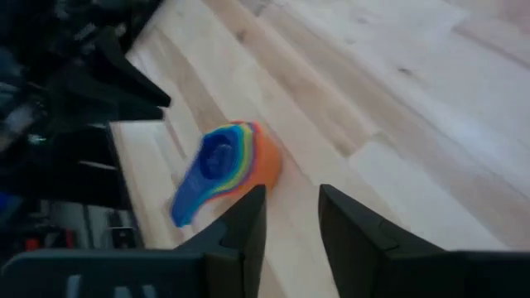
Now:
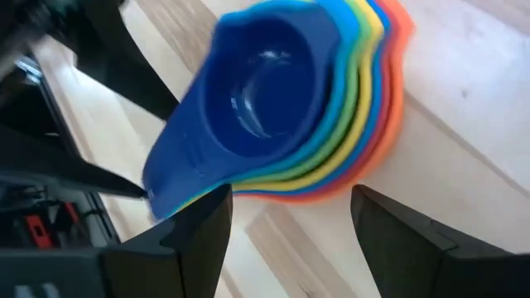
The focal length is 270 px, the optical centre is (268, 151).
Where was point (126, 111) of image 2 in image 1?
[159, 146]
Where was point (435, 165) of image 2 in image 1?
[291, 179]
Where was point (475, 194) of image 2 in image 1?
[303, 191]
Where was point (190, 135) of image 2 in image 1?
moved
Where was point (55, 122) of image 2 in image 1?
[109, 149]
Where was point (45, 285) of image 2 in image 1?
on the gripper
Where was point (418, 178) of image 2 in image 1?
[286, 185]
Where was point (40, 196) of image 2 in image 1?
[42, 221]
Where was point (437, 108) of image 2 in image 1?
[295, 156]
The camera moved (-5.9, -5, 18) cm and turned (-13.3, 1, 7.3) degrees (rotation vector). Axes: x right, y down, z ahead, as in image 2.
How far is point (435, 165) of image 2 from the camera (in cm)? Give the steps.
Same point in image 1: (291, 179)
Lens distortion: small
Corrected for the turn = (291, 179) rotated by (13.3, -1, -7.3) degrees = (286, 113)
Disparity in x = 286 - 435 = -149 px
Pixels from centre = 286 - 268 = 18 px
Depth = (focal length × move right - pixels from centre × move ahead) / disparity = (270 × (-5.9) - 18 × 18) / (-149) = (-1593 - 324) / (-149) = -1917 / (-149) = 12.9 cm
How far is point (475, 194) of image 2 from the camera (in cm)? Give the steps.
Same point in image 1: (303, 191)
Lens distortion: small
Corrected for the turn = (303, 191) rotated by (13.3, -1, -7.3) degrees = (299, 124)
Disparity in x = 299 - 475 = -176 px
Pixels from centre = 299 - 268 = 31 px
Depth = (focal length × move right - pixels from centre × move ahead) / disparity = (270 × (-5.9) - 31 × 18) / (-176) = (-1593 - 558) / (-176) = -2151 / (-176) = 12.2 cm
